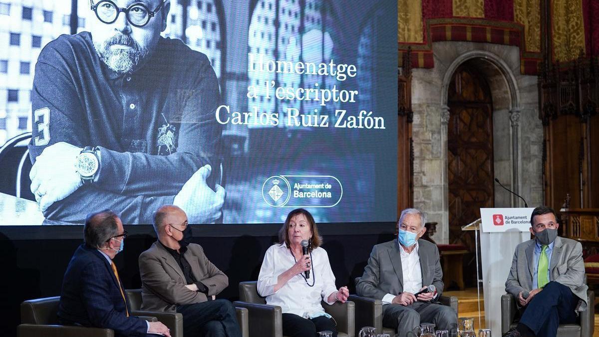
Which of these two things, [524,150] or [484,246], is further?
[524,150]

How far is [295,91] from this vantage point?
18.9 ft

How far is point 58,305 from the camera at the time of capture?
3953 mm

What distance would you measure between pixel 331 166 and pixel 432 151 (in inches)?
160

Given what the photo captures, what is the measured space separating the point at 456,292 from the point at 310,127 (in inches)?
146

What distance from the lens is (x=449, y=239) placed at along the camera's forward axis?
32.2 ft

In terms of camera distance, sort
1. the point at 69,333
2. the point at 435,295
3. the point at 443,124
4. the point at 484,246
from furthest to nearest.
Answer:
the point at 443,124
the point at 484,246
the point at 435,295
the point at 69,333

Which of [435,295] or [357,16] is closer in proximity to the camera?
[435,295]

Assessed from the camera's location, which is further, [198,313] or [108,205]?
[108,205]

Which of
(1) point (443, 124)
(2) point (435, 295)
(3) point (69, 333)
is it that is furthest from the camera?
(1) point (443, 124)

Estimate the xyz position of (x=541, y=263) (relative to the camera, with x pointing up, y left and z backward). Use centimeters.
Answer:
(-69, -177, -522)

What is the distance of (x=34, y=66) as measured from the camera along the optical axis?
5.04 meters

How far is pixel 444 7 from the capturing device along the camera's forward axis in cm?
960

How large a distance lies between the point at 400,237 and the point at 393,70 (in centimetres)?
171

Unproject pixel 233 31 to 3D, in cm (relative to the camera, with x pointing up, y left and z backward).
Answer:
(107, 51, -556)

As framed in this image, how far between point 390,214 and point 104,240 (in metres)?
2.88

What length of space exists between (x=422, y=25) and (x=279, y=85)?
437cm

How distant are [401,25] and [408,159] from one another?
5.81 ft

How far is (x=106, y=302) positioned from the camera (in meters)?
3.64

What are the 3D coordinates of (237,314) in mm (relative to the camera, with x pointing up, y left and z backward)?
(-885, 377, -4336)

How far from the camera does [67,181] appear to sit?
513cm

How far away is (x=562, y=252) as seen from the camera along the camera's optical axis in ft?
16.9

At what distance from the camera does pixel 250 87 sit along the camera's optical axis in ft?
18.4
